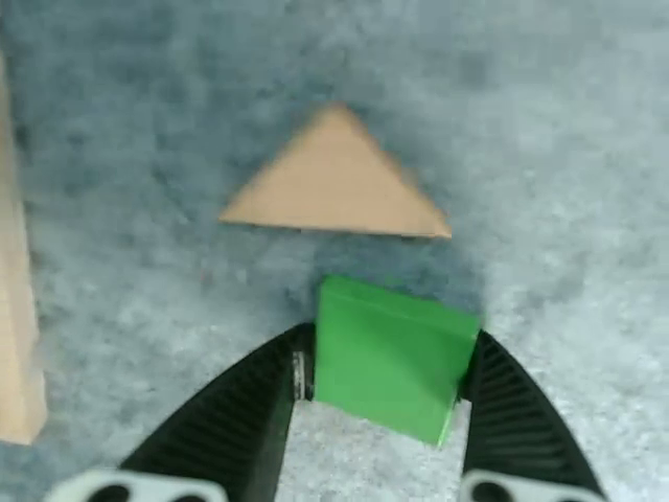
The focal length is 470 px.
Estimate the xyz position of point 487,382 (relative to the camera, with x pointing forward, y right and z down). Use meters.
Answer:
(0.099, 0.029, 0.027)

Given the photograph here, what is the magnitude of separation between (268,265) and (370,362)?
33mm

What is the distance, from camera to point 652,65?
8.5cm

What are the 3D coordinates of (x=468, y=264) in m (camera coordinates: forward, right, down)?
(0.108, 0.028, 0.003)

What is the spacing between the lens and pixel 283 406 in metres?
0.102

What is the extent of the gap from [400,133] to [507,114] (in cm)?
2.1

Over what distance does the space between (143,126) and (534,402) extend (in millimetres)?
95

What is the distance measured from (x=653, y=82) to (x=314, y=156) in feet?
0.209

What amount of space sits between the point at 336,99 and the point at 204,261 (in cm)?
4.9

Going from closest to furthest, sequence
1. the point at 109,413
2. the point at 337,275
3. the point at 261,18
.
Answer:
the point at 261,18 → the point at 337,275 → the point at 109,413

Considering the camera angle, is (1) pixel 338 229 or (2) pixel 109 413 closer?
(1) pixel 338 229

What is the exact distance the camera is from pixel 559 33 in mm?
84

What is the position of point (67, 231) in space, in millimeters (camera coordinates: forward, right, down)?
(109, -64, -5)

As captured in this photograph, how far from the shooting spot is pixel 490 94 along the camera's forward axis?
0.293ft

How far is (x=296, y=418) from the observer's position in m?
0.137

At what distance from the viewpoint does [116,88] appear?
0.093 metres

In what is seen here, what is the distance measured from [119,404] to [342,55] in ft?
0.378

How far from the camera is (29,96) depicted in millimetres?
94

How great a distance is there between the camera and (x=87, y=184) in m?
0.103

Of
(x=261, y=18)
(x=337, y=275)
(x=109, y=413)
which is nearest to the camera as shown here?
(x=261, y=18)

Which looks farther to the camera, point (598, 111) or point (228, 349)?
point (228, 349)

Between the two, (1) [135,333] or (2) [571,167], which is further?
(1) [135,333]

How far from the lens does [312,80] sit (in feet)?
0.295
